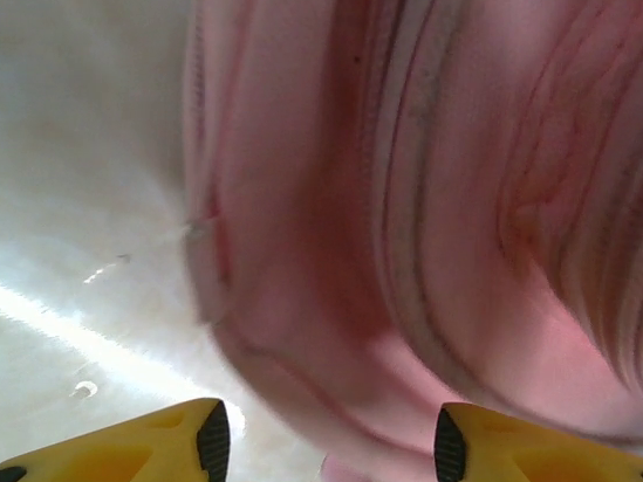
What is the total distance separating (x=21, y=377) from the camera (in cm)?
14.4

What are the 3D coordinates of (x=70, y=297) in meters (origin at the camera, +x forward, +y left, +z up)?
(0.144, 0.078, -0.018)

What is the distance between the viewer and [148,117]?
0.456 ft

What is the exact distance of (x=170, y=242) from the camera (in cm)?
15.2

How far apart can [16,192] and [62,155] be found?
16 millimetres

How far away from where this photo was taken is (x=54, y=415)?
0.152 metres

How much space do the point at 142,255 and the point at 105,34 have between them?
0.214 ft

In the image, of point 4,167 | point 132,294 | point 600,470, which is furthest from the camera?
point 132,294

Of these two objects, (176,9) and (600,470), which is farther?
(176,9)

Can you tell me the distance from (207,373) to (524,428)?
12.3 cm

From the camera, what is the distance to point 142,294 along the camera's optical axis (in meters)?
0.153

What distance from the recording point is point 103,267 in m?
0.146

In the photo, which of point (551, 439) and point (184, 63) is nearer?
point (551, 439)

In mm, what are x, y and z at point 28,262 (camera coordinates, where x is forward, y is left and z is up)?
(136, 87, -6)

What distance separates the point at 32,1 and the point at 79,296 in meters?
0.083

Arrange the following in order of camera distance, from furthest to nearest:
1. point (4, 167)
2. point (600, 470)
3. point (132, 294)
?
point (132, 294) > point (4, 167) > point (600, 470)

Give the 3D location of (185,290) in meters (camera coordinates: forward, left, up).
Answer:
(0.158, 0.047, -0.017)

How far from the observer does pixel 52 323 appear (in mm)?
144

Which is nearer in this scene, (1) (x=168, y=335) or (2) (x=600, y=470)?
(2) (x=600, y=470)

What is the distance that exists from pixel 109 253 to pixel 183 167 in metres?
0.035

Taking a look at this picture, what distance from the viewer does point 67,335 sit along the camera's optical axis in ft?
0.481

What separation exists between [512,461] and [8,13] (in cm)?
15.1

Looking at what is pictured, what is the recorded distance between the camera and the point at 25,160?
0.129m
